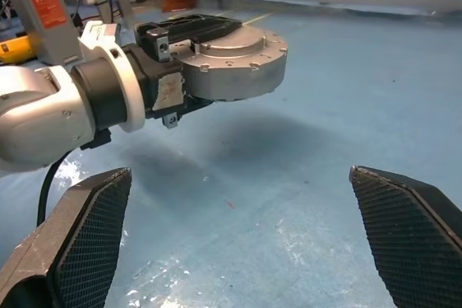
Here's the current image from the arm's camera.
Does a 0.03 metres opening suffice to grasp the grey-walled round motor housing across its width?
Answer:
No.
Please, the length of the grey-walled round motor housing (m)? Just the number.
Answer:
0.078
